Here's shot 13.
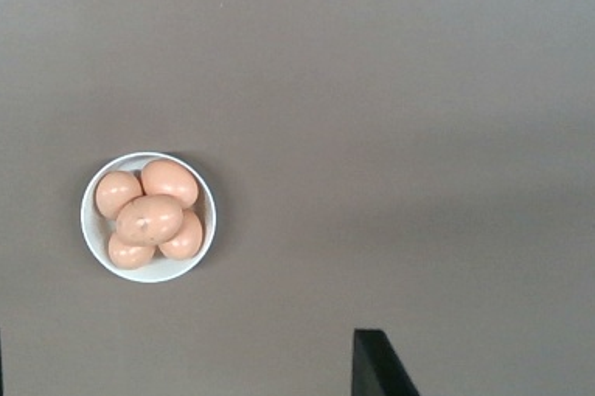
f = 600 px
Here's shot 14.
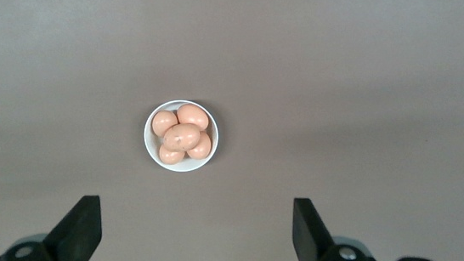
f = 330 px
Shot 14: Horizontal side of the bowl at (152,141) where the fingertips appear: right
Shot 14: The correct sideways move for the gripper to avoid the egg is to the right.
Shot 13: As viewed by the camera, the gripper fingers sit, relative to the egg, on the right.
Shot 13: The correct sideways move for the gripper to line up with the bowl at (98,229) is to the left.
